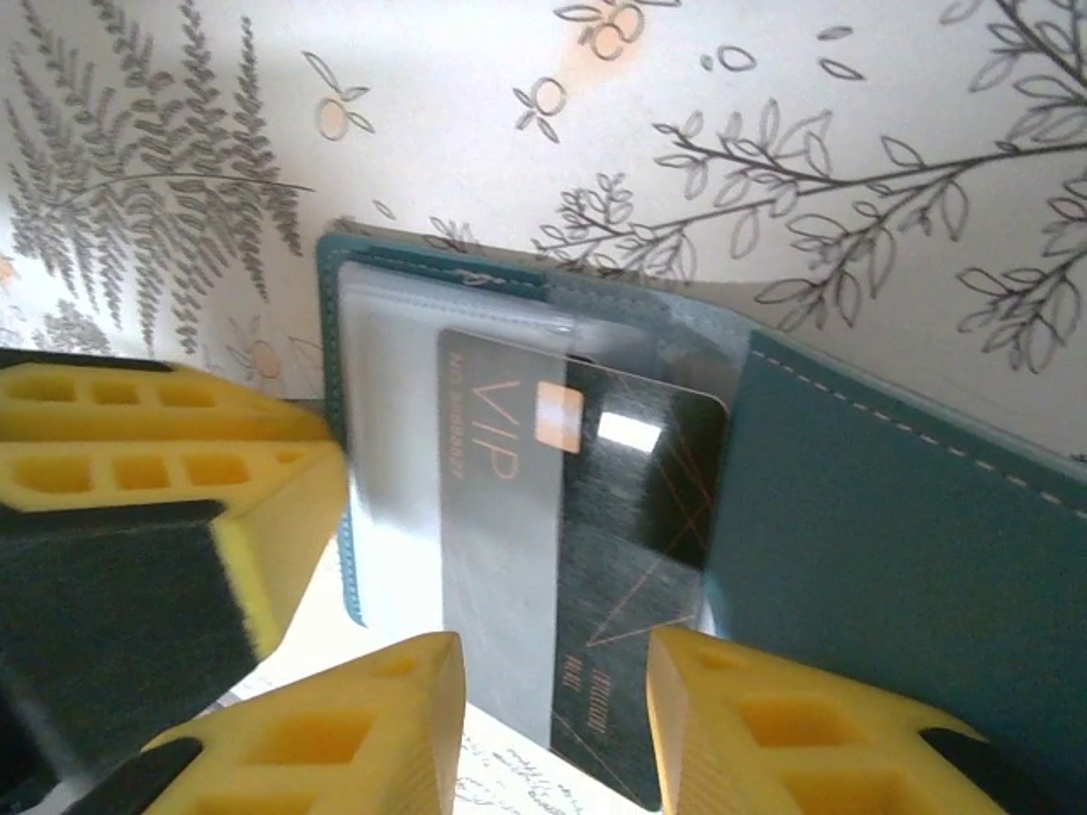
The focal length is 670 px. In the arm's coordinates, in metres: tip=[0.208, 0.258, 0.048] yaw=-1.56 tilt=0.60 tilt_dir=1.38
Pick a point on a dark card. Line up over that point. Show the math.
Dark card: pixel (580, 466)
Going straight down, the gripper lands at: (628, 584)
Error right in the image ~ -0.010 m
Error up in the image ~ 0.018 m
Image right, in the arm's axes = (cos(yaw), sin(yaw)) = (cos(-1.56), sin(-1.56)) = (0.011, -1.000)
Image up, in the arm's axes = (-sin(yaw), cos(yaw)) = (1.000, 0.011)
Move = error right * image right + error up * image up = -0.010 * (0.011, -1.000) + 0.018 * (1.000, 0.011) = (0.018, 0.010) m
Goal = tip + move = (0.208, 0.258) + (0.018, 0.010) = (0.226, 0.268) m
Length of the move = sqrt(0.018**2 + 0.010**2) = 0.021 m
Lined up to begin with (within 0.02 m)? 0.021 >= 0.02, so no
